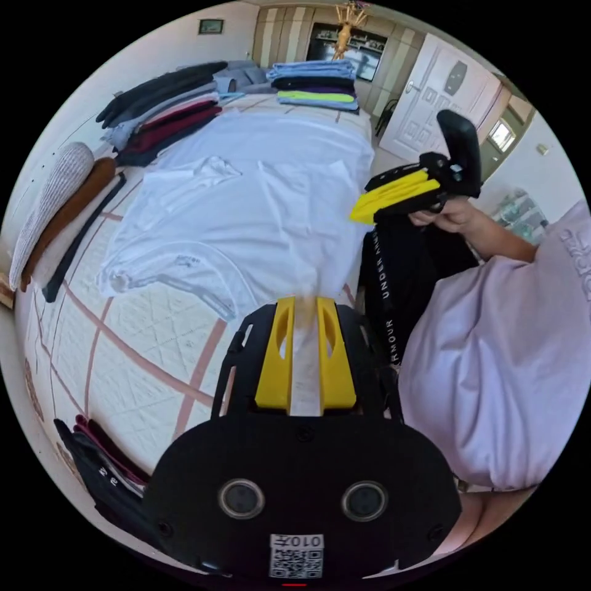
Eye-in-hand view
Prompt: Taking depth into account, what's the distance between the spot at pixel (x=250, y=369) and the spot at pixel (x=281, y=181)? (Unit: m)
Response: 0.36 m.

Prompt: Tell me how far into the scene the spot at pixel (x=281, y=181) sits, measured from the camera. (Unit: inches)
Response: 12 in.

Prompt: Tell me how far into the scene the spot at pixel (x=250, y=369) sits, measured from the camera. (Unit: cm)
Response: 7 cm.

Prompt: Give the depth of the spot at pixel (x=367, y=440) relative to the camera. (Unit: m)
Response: 0.04 m.

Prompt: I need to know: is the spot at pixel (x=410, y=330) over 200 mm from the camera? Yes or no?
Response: Yes.

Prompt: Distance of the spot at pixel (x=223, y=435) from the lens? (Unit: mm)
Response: 44 mm.

